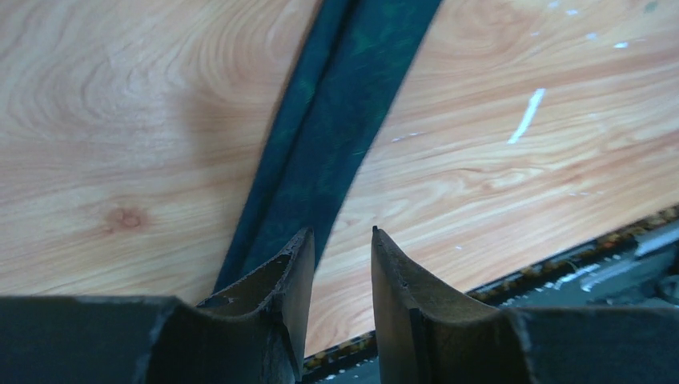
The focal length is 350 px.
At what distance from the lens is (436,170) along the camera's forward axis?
19.1 centimetres

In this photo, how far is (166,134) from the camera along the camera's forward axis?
139mm

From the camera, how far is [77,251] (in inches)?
5.64

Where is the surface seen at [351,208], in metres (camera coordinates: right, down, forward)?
(0.003, 0.007, 0.181)

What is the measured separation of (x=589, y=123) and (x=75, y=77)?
270 millimetres

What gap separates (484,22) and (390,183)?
92 millimetres

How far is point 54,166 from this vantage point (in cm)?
13.0

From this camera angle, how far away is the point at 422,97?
172 mm

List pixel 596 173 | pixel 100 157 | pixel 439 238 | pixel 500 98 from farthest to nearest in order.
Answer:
pixel 596 173 > pixel 439 238 > pixel 500 98 > pixel 100 157

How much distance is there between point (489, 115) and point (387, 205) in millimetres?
75

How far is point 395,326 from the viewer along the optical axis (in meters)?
0.08

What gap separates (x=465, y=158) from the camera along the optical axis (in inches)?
7.66

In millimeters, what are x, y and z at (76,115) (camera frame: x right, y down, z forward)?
(-99, -29, 126)

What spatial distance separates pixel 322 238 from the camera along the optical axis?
17.8 cm

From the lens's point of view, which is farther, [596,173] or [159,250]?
[596,173]

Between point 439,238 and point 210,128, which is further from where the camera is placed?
point 439,238

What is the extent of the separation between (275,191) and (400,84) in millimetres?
78
